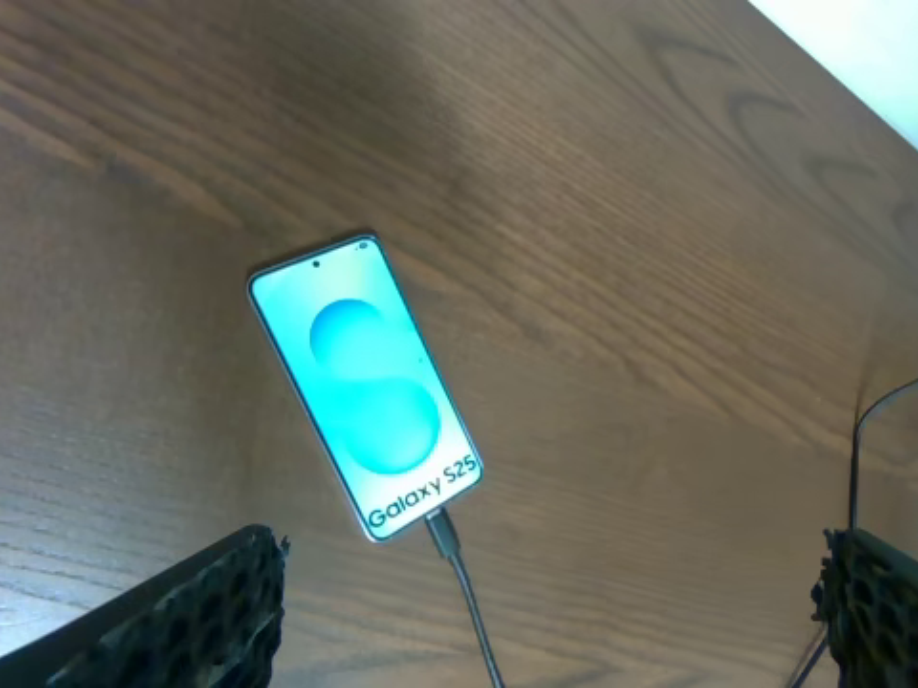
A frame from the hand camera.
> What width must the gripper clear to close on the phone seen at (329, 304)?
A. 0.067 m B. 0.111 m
A
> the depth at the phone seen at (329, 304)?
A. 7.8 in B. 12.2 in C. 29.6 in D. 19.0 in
B
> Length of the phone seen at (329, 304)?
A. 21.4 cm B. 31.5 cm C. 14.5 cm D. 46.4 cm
C
